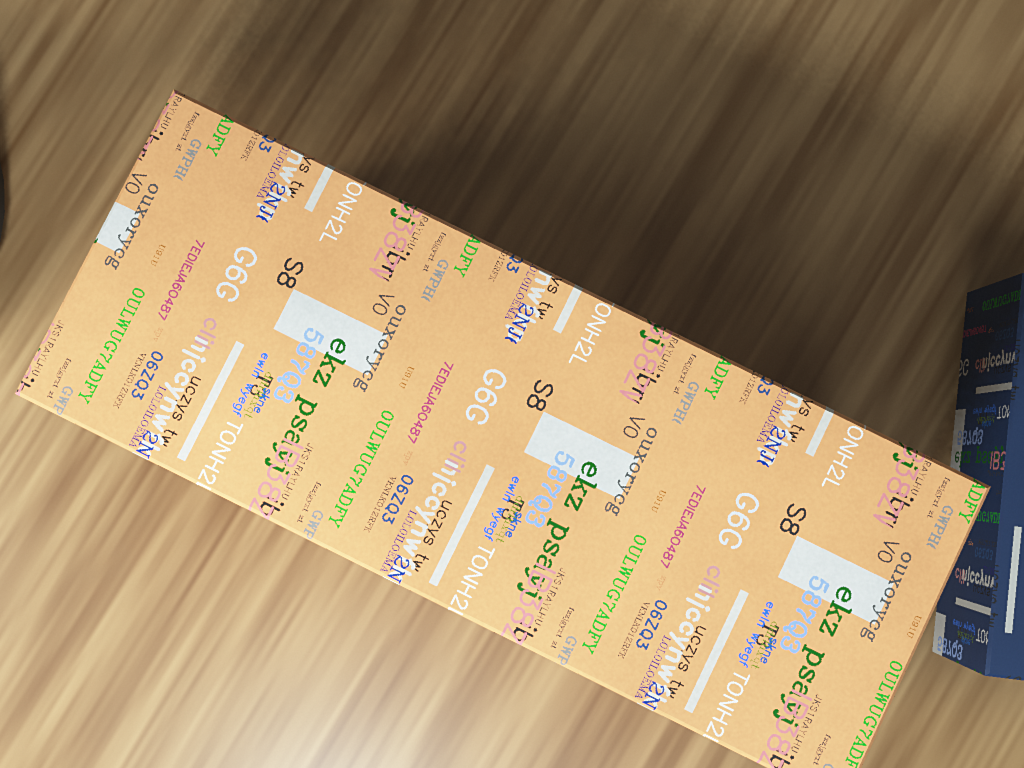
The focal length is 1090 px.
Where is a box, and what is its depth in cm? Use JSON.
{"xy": [505, 443], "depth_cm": 20.7}
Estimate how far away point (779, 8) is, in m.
0.31
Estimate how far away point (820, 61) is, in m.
0.31
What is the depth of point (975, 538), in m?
0.28
